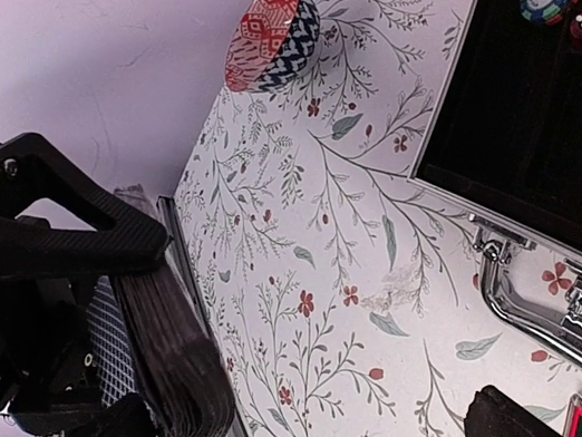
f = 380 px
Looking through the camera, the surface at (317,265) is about 27.6 centimeters away.
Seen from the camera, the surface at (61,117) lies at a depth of 49.9 centimeters.
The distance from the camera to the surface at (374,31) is 27.2 centimeters.
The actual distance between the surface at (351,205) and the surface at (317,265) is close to 5.2 centimeters.
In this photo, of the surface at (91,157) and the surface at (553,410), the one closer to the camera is the surface at (553,410).
